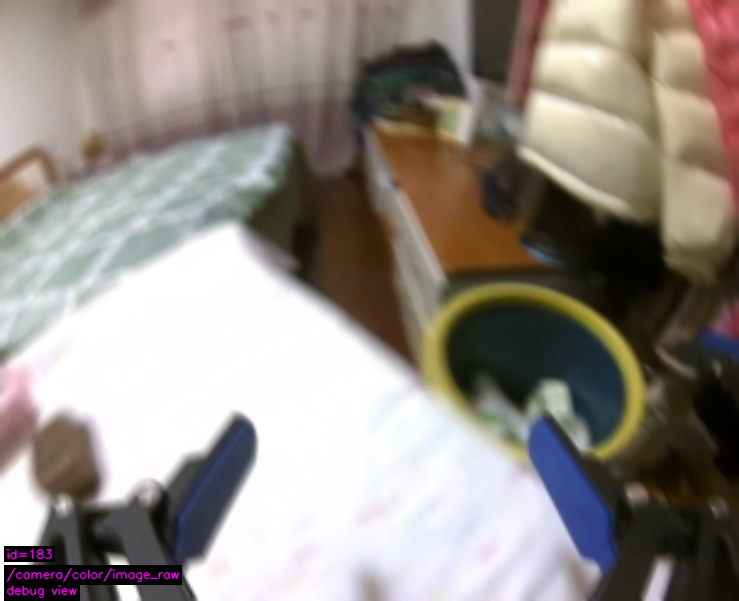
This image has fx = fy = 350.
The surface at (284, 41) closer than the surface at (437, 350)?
No
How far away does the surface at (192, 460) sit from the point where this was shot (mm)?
About 79 millimetres
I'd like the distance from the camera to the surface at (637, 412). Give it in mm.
About 240 millimetres
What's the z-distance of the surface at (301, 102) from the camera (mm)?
About 2371 millimetres
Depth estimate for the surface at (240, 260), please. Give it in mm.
About 328 millimetres
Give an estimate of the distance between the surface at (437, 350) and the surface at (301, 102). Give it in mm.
About 2683 millimetres
